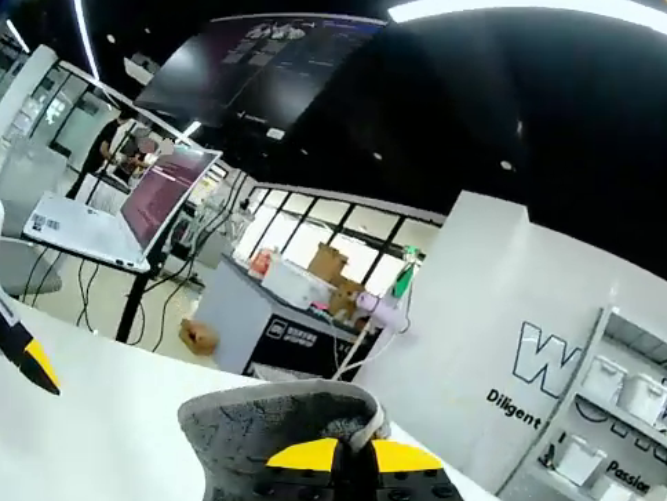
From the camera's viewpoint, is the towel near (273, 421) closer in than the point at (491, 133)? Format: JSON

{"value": true}

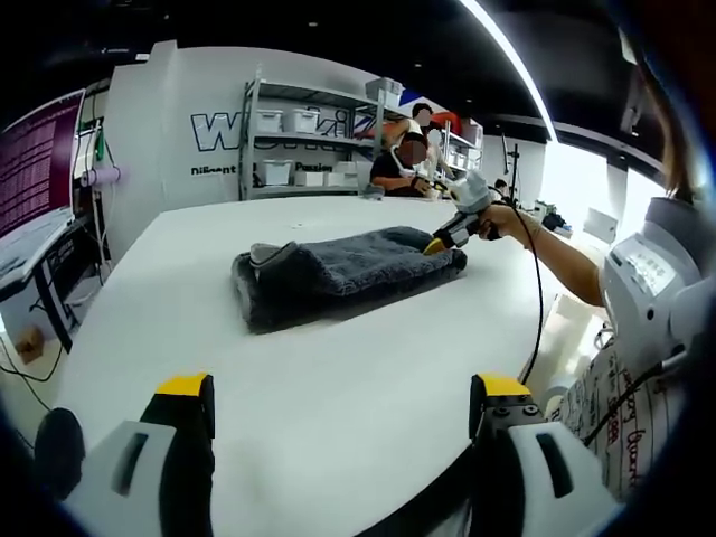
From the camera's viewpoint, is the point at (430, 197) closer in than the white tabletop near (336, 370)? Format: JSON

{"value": false}

